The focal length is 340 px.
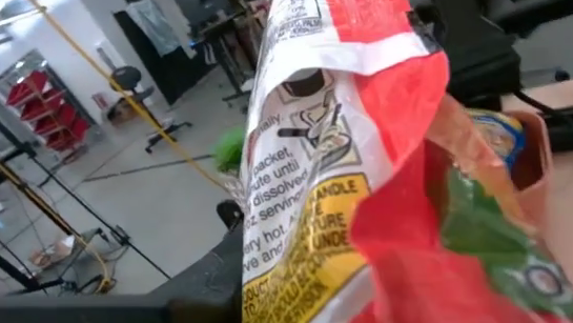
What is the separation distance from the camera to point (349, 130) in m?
0.066

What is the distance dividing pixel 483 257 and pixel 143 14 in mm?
6843

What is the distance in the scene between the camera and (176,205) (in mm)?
3129

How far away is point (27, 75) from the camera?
5084 mm

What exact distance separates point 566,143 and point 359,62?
447 mm

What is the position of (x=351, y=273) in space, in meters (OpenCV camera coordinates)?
(0.010, 0.018, 0.053)

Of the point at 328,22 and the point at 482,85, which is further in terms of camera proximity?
the point at 482,85

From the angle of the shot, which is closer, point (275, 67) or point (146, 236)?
point (275, 67)

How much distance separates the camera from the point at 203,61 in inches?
251.90

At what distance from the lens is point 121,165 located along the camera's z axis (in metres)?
5.011

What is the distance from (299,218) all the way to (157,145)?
17.212 feet

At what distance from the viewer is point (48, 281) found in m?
2.601

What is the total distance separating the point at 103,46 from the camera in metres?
5.769

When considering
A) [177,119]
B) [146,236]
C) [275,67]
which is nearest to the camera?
[275,67]

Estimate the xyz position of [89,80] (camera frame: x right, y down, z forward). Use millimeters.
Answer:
(-3232, -1329, 5679)

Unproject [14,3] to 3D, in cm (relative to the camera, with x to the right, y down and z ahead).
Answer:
(-405.8, -234.9, 519.7)

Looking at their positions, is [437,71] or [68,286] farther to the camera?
[68,286]

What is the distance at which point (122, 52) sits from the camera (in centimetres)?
589.4

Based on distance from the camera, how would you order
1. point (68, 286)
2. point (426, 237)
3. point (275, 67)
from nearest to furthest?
point (426, 237), point (275, 67), point (68, 286)

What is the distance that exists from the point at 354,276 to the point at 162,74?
259.19 inches

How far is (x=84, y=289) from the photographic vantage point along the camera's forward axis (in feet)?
8.392

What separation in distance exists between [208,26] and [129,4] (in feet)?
8.195

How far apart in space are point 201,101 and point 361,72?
6032mm
